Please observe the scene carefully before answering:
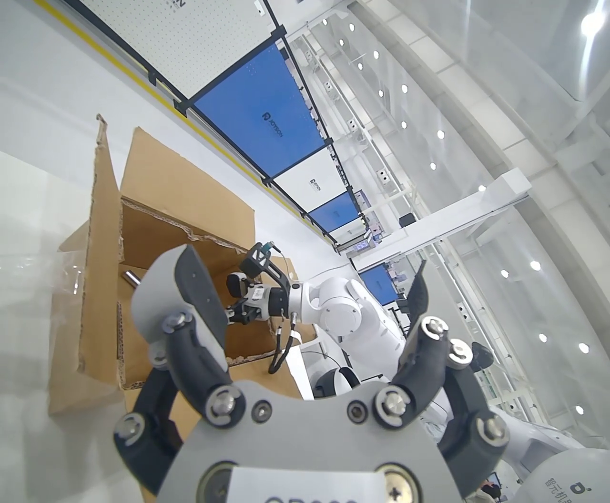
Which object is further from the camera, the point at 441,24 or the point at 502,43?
the point at 441,24

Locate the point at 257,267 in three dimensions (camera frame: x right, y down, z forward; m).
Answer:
(-0.083, 0.026, 0.361)

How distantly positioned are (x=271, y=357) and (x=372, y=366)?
0.630 ft

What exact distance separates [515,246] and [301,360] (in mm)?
8941

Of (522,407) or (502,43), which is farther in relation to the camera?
(522,407)

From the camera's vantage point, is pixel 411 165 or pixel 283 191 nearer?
pixel 283 191

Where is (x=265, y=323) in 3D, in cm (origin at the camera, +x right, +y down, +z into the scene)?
(-9.5, 15.3, 48.3)

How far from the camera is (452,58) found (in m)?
6.826

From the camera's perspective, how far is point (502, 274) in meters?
7.522

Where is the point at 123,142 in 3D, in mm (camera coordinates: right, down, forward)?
(-1113, -652, 1288)

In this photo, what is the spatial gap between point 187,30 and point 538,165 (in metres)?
8.430

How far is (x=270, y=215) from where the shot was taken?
3.065 m

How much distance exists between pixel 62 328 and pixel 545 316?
10.064m

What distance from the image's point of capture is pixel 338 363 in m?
2.850

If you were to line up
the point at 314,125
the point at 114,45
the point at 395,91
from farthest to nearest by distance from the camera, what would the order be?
the point at 395,91 → the point at 314,125 → the point at 114,45

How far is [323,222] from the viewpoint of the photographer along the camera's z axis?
5207 millimetres

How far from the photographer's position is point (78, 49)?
1190 millimetres

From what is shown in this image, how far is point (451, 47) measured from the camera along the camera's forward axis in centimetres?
660.1

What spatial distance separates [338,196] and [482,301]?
22.536 ft

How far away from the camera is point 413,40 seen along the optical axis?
7.233m

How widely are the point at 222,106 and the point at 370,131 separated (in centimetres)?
785.8

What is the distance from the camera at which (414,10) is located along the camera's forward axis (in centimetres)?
687.5

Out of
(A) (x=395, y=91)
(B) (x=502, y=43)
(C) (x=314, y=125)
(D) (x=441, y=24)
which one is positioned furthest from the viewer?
(A) (x=395, y=91)
